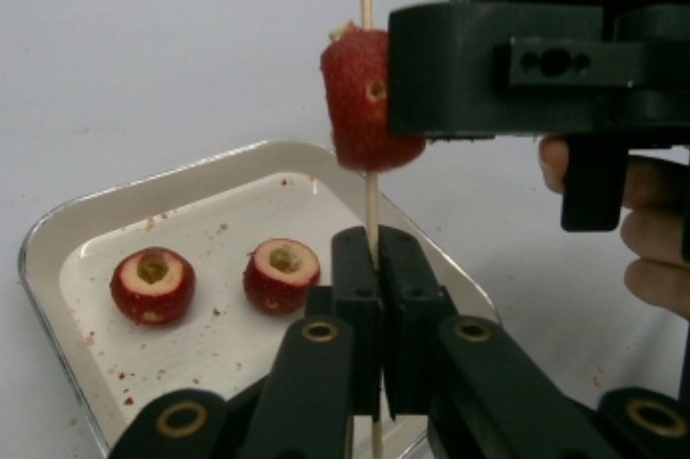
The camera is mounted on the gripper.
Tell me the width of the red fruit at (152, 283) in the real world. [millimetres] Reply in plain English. For the red fruit at (152, 283), the width is 28 millimetres.
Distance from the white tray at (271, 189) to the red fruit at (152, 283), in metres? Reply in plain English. The Euclidean distance from the red fruit at (152, 283) to the white tray at (271, 189) measures 0.087 metres.
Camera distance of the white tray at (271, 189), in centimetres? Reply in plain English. The white tray at (271, 189) has a depth from the camera of 22.4 centimetres.
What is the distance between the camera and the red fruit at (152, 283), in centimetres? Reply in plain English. The camera is separated from the red fruit at (152, 283) by 15.6 centimetres.
